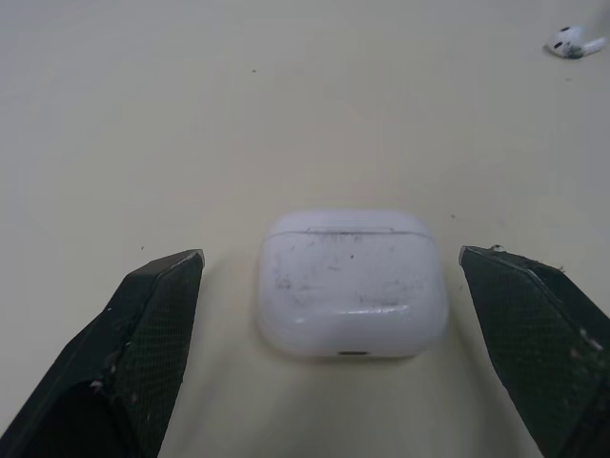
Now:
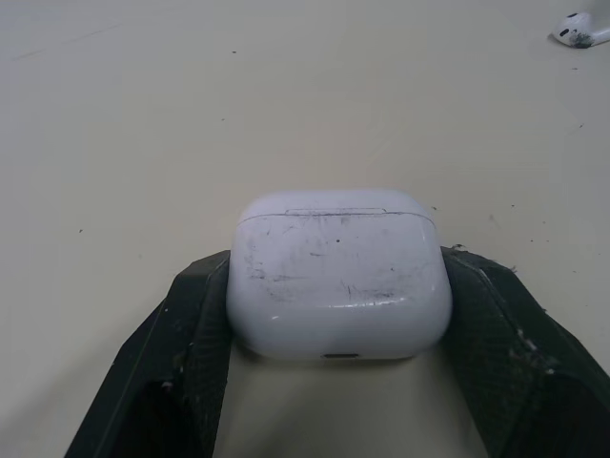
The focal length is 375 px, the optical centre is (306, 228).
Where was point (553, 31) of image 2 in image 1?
[547, 43]
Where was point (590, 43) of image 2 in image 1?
[582, 54]
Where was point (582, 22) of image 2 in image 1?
[574, 35]
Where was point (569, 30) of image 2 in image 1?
[562, 42]
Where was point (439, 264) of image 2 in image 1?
moved
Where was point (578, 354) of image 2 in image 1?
on the gripper
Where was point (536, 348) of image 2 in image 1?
on the gripper
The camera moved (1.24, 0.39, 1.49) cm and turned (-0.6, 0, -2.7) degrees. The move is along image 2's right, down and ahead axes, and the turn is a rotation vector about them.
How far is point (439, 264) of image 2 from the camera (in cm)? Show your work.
In image 1: it moved, so can't triangulate
Estimated depth: about 8.3 cm
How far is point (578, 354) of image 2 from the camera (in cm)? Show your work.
In image 1: it moves with the camera, so can't triangulate
Estimated depth: about 6.0 cm
